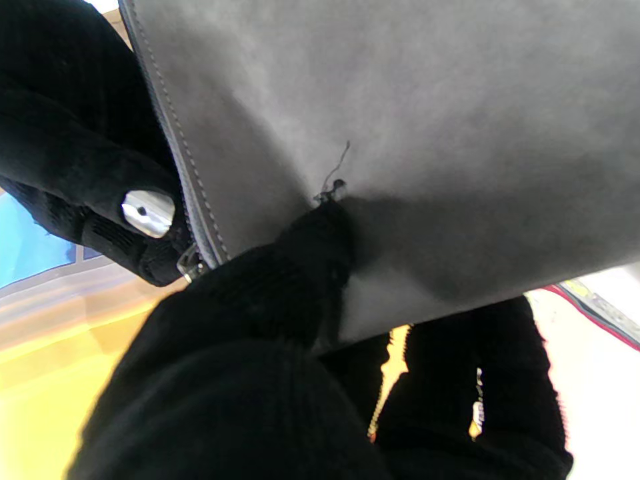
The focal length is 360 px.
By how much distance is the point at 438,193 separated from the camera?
112 millimetres

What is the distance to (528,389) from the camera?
0.113 metres

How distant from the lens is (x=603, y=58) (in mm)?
89

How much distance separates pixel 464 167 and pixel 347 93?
0.153ft

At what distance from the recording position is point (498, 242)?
0.342ft

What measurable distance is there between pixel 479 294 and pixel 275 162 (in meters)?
0.081

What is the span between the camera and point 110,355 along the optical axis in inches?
19.50

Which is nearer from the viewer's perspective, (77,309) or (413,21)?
(413,21)

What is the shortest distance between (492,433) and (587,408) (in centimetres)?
18.6

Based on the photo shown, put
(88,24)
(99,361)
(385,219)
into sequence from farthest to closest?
(99,361), (88,24), (385,219)

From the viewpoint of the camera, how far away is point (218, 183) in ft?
0.413

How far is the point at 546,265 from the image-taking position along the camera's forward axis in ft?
0.325

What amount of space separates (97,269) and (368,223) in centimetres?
58.6

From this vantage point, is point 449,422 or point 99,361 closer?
point 449,422

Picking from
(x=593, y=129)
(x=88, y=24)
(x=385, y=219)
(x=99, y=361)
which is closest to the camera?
(x=593, y=129)

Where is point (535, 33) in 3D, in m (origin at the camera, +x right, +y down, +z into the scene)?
(0.055, -0.053, 0.095)

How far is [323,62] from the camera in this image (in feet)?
0.416

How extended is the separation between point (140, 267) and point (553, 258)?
148 mm

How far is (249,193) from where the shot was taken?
0.127 m

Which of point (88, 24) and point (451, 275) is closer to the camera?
point (451, 275)

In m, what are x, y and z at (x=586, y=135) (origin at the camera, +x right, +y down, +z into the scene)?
(0.065, -0.026, 0.092)

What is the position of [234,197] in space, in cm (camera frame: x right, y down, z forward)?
(-3.0, -1.5, 12.6)

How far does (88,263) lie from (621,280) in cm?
65.5
